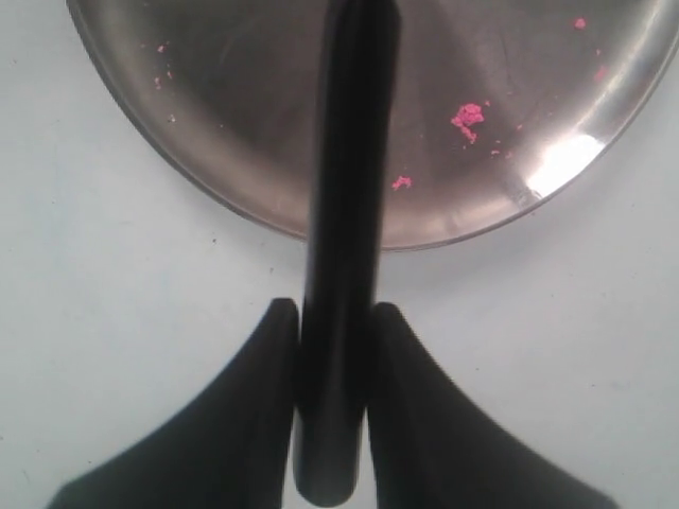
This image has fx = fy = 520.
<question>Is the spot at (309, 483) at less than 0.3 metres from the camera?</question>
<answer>yes</answer>
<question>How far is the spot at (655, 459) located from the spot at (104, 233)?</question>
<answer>about 0.365 metres</answer>
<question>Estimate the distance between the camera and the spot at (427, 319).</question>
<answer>about 0.290 metres</answer>
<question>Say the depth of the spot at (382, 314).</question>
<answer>about 0.114 metres</answer>
